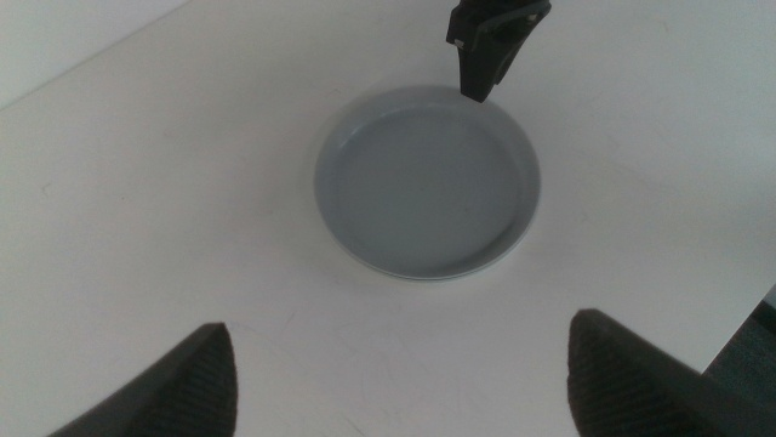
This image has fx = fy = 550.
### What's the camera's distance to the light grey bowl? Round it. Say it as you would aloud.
Forty-nine centimetres.

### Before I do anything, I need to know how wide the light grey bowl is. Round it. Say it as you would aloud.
Nineteen centimetres.

